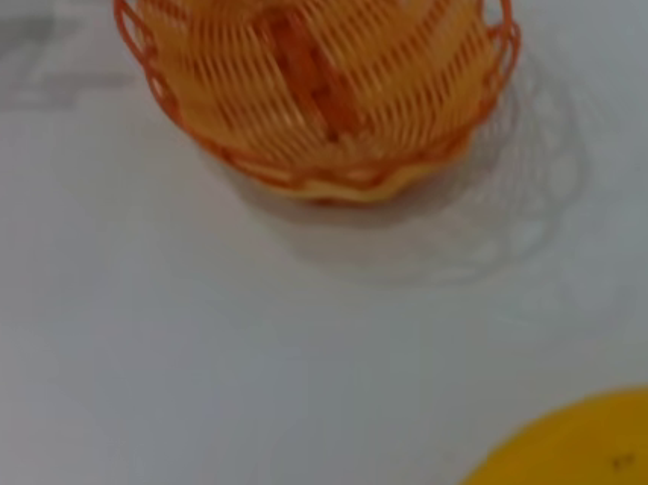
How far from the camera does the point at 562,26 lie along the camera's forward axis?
1.151 ft

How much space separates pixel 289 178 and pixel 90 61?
5.26 inches

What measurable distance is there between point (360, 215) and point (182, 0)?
0.120 meters

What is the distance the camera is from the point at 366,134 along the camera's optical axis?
1.048 ft

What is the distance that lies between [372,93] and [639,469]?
165 mm

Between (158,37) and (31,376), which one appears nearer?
(31,376)

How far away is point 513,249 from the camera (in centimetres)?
29.0

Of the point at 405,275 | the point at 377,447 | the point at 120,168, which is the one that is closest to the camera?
the point at 377,447

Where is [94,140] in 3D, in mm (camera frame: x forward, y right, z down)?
(337, -85, -38)

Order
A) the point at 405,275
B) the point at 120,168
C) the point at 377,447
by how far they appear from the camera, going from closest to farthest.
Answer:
the point at 377,447 → the point at 405,275 → the point at 120,168

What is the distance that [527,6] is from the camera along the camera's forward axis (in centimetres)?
36.0

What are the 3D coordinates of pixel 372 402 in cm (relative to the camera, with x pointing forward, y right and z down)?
(26.3, 1.4, 4.5)

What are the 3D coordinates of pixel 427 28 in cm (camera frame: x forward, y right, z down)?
(33.0, 3.7, -7.7)

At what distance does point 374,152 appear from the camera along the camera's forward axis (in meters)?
0.312

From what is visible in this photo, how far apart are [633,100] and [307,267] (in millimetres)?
131

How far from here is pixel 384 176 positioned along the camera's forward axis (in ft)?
0.888

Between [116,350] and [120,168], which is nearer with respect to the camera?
[116,350]

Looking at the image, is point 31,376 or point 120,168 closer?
point 31,376

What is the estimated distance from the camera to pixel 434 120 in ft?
1.009

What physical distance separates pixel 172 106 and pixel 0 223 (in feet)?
0.244

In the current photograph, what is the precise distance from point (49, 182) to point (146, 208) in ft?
0.131

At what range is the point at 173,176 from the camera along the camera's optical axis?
32.2 cm

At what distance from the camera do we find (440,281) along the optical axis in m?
0.286
